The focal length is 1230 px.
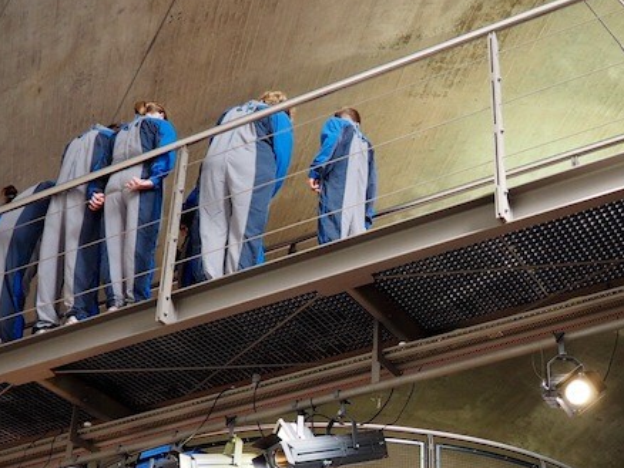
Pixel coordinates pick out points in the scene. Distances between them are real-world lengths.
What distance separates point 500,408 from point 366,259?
1016 cm

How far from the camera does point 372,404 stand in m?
16.2

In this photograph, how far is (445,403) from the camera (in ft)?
53.6

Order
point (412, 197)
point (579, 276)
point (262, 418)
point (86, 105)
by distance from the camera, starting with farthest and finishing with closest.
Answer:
point (412, 197)
point (86, 105)
point (262, 418)
point (579, 276)

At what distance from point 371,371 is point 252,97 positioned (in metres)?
5.58

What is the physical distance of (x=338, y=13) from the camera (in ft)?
38.8

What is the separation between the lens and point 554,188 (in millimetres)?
6264

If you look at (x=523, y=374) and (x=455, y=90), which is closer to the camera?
(x=455, y=90)

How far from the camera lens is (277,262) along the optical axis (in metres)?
6.98

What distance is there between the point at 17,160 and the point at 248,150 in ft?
15.9

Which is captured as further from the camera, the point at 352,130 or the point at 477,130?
the point at 477,130

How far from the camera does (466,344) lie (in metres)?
7.25

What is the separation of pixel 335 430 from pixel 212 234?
157cm

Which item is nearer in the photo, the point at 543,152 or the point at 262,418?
the point at 262,418

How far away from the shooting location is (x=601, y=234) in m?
6.47

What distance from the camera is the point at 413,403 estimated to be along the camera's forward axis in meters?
16.5

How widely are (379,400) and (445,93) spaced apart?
15.3 ft

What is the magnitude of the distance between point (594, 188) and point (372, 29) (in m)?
6.18

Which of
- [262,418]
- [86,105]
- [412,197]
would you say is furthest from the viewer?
[412,197]

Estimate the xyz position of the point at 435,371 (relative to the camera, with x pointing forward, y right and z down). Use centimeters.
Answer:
(734, 74, 83)

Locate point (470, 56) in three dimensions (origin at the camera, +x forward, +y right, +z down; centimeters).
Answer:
(1249, 161, -180)

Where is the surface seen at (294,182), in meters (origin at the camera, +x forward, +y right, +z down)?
(13.69, -0.18, -0.56)

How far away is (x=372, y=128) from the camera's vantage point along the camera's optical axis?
13.1 meters
